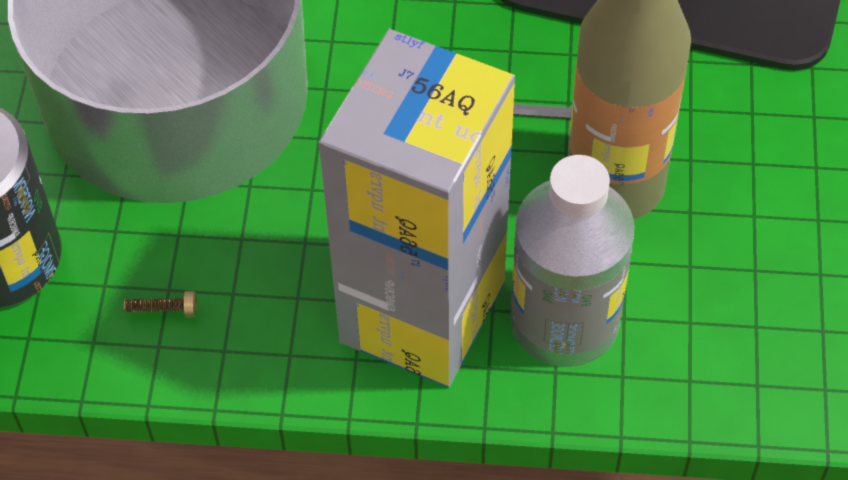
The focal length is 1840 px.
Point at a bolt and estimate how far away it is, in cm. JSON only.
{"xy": [165, 304], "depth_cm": 105.2}
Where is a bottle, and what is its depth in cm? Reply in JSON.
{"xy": [570, 264], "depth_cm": 95.2}
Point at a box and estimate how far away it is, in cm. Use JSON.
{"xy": [418, 204], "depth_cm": 88.4}
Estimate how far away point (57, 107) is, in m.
1.048
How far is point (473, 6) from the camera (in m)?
1.178
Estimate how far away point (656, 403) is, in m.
1.026
